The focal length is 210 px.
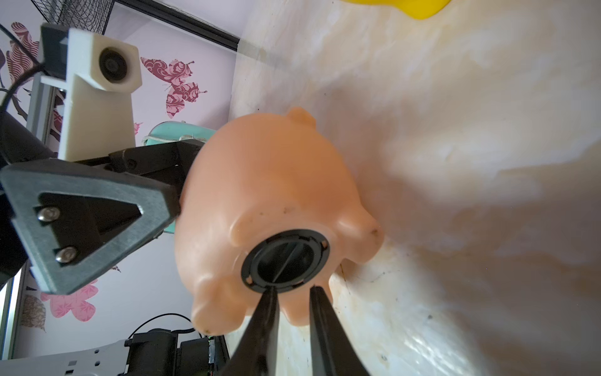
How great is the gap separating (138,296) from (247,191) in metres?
0.786

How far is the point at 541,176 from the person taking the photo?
7.0 centimetres

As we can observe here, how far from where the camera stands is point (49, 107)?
0.523 metres

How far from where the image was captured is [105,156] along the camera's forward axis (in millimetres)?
142

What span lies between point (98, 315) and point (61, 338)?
3.46 inches

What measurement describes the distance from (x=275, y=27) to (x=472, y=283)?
0.413 m

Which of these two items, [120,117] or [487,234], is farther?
[120,117]

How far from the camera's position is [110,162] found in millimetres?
140

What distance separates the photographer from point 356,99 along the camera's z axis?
0.499 feet

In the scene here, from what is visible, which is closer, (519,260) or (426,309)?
(519,260)

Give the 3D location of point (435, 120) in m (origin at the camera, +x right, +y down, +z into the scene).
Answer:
(0.069, -0.027, 0.101)

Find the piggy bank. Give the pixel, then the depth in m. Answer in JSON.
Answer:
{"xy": [270, 195], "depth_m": 0.082}

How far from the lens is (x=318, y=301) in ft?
0.268

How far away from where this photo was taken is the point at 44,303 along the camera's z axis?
0.557 meters

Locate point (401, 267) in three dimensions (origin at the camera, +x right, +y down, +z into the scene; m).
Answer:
(0.057, 0.042, 0.111)

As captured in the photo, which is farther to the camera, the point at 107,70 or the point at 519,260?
the point at 107,70

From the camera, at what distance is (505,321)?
0.246 feet

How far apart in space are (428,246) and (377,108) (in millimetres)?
80
